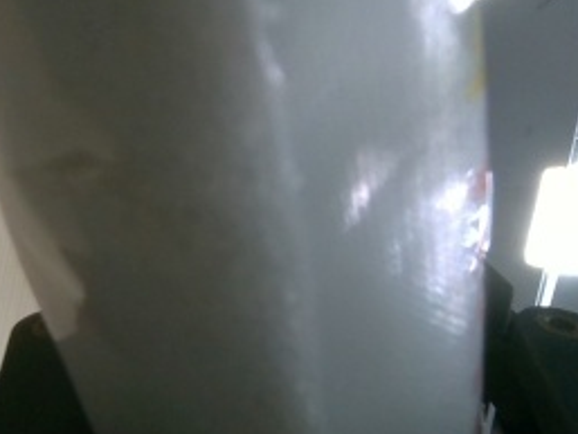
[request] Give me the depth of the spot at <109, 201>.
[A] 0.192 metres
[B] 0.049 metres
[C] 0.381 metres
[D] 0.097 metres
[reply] [B]
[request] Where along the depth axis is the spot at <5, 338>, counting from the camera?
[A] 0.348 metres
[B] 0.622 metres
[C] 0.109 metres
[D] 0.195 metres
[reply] [A]
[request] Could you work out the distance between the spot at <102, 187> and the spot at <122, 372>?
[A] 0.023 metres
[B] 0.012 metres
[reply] [A]
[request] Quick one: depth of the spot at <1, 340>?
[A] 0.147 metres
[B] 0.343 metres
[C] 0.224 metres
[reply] [B]
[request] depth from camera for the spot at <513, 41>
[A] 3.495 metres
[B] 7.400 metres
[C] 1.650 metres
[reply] [C]
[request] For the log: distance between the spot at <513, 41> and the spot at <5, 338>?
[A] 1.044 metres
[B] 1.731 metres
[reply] [B]
